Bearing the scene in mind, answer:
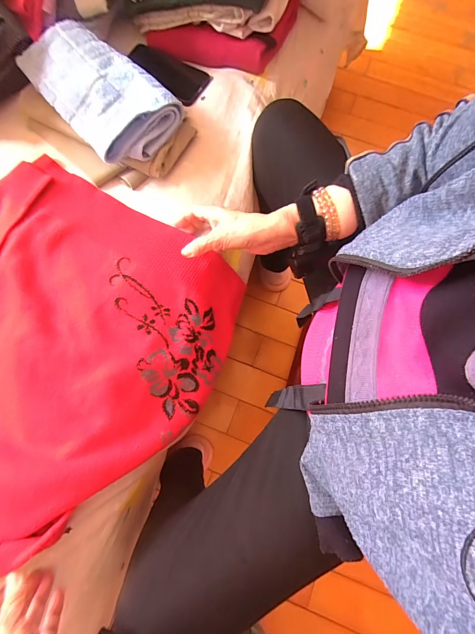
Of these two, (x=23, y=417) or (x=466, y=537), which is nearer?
(x=466, y=537)

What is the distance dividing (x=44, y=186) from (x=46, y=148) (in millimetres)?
89

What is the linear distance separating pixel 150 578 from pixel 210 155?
577 millimetres

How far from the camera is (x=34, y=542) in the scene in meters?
0.33

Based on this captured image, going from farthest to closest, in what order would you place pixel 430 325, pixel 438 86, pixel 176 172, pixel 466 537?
1. pixel 438 86
2. pixel 176 172
3. pixel 430 325
4. pixel 466 537

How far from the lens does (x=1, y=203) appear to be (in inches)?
18.67

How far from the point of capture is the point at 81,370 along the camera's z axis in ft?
1.33

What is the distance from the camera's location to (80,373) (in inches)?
15.93

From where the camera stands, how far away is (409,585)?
0.613 ft

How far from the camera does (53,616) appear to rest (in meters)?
0.33

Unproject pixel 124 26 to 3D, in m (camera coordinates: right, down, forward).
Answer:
(-0.210, -0.541, 0.584)

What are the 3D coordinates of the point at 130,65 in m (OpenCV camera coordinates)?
(-0.163, -0.381, 0.474)

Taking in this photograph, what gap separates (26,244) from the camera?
0.45 meters

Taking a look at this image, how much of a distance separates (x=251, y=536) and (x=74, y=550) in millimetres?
220

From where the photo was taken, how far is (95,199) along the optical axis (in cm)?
49.2

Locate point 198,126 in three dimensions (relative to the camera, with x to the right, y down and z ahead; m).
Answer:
(-0.065, -0.319, 0.523)

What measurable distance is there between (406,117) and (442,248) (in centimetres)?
121.1

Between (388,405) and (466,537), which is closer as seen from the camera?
(466,537)

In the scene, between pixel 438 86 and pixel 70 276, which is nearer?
pixel 70 276

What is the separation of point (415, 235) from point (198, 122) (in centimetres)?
44.0

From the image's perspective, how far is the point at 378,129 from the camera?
1.06 m

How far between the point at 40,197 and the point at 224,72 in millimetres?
395

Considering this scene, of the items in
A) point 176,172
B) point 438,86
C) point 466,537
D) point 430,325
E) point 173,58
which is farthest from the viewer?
point 438,86
